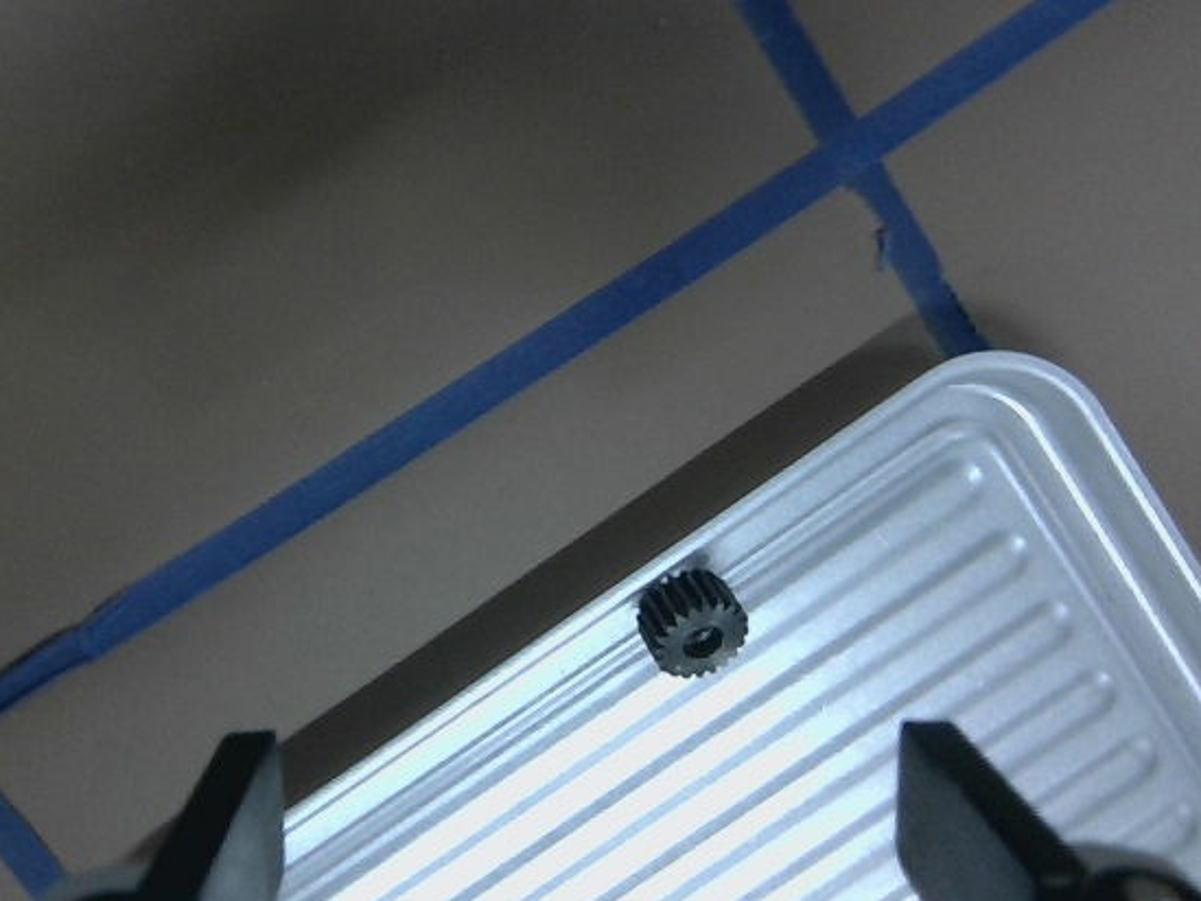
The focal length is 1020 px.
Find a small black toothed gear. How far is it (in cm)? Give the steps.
Position in the image: (690, 613)
Edge pixels: (663, 577), (719, 666)
Size in pixels = sqrt((719 - 663)^2 + (666 - 577)^2) = 105 px
Physical size: about 2.2 cm
Distance from the camera = focal length * physical size / size in pixels = 1020 * 2.2 / 105 = 21.4 cm
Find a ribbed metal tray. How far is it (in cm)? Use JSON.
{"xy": [972, 560], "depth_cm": 23.2}
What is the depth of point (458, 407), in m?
0.225
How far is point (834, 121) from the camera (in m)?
0.223
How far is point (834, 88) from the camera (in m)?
0.222
